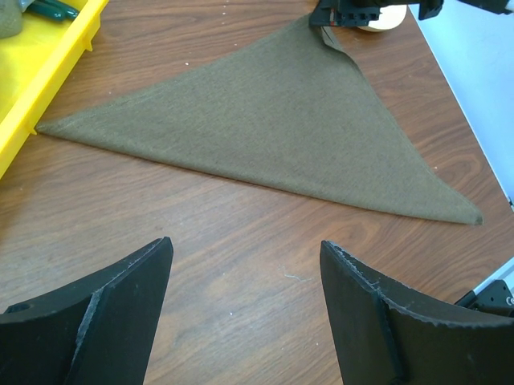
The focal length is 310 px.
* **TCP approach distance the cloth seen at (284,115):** 31.8 centimeters
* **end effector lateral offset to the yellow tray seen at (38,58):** 24.9 centimeters left
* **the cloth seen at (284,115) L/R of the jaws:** Right
